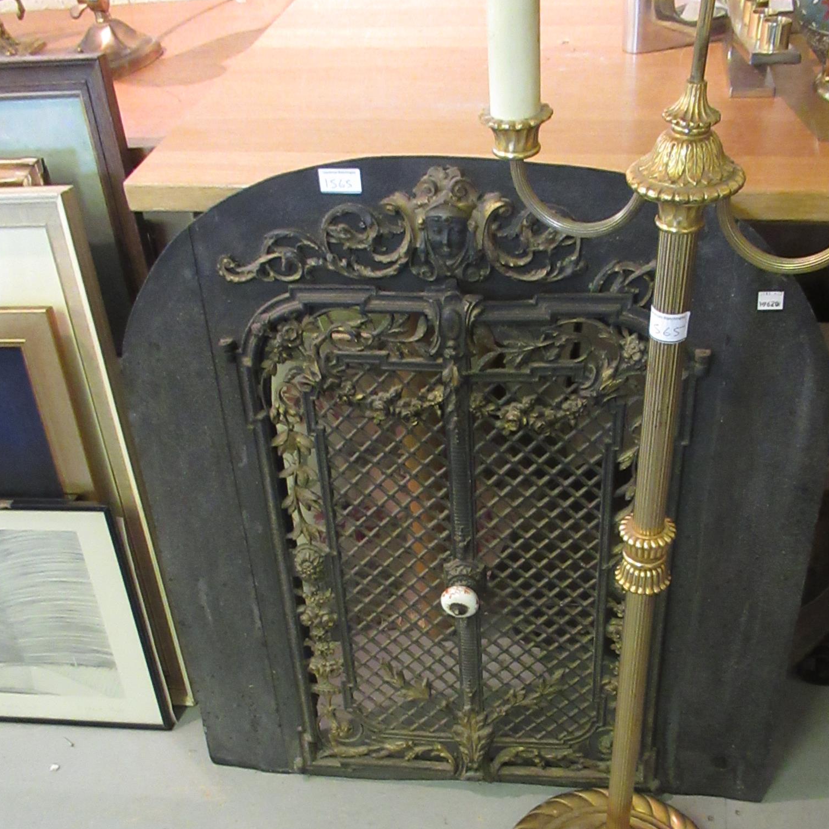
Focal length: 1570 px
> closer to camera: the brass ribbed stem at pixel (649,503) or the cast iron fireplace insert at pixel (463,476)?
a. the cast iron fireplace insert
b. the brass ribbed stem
b
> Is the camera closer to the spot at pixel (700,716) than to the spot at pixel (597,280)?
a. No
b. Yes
a
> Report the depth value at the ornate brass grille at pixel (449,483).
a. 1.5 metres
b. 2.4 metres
a
